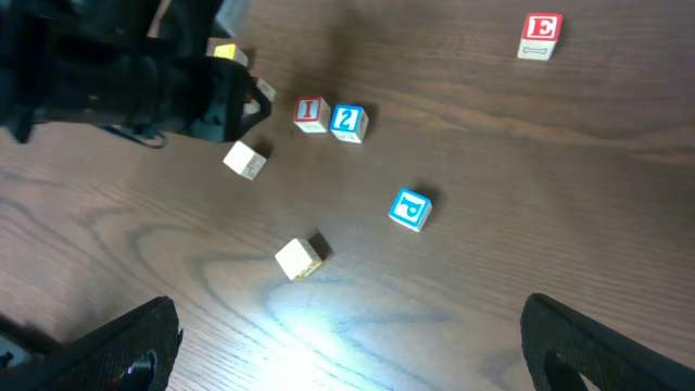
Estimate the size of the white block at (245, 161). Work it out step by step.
True size ≈ 3.9 cm
Opposite edges: (230, 151), (259, 171)
Size in the image = √((259 − 230)² + (171 − 151)²) = 35 px
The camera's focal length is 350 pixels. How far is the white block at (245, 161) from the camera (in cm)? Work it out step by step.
Distance from the camera = focal length × true size ÷ size in the image = 350 × 3.9 ÷ 35 = 39.0 cm
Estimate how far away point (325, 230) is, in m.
0.38
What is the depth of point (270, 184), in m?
0.41
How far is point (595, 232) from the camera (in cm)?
30.2
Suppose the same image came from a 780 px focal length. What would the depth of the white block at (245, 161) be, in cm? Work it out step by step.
Distance from the camera = focal length × true size ÷ size in the image = 780 × 3.9 ÷ 35 = 86.9 cm
